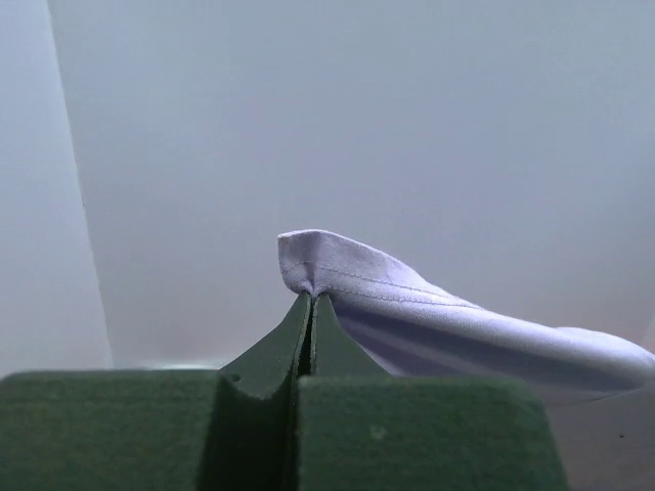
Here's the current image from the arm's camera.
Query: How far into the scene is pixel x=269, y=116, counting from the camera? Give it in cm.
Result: 64.9 centimetres.
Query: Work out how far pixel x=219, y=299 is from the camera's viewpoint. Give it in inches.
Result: About 30.5 inches.
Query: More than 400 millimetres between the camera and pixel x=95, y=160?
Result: yes
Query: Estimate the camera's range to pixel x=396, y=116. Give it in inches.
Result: 26.5 inches, roughly.
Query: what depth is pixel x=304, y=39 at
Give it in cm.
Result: 60.7 centimetres from the camera.
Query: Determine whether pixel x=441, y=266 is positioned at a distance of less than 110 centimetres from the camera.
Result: yes
